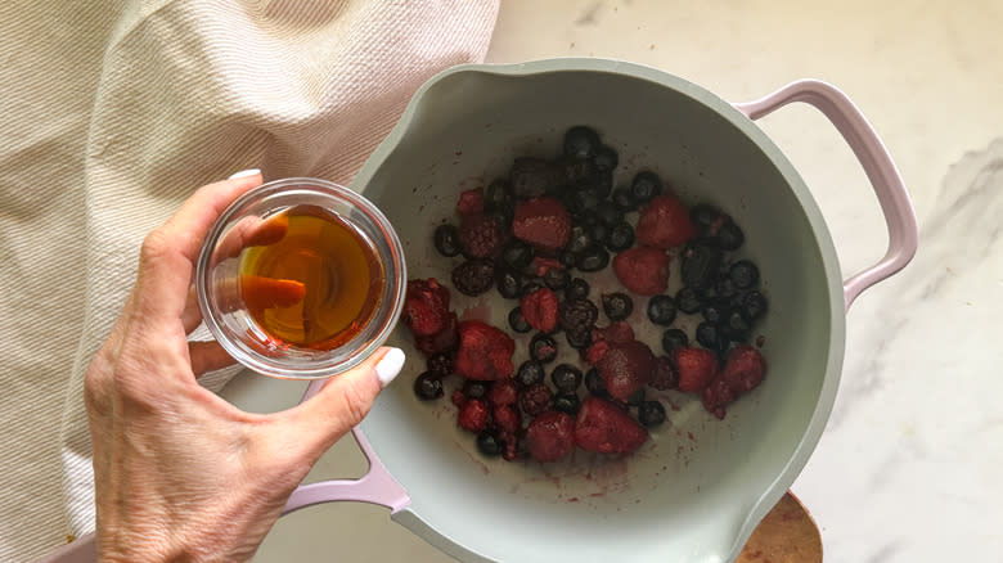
### Does the small glass bowl located at (232, 298) fit in 20 centimeters of space side to side?
Options: No | Yes
Yes

### Would you mind estimating how wide the glass bowl located at (301, 278) is?
Options: 7.5 centimeters | 13.4 centimeters | 4.2 centimeters | 2.3 centimeters
7.5 centimeters

### how long is the strawberry located at (607, 428)
Options: 1.4 centimeters | 6.8 centimeters | 3.1 centimeters | 14.8 centimeters
3.1 centimeters

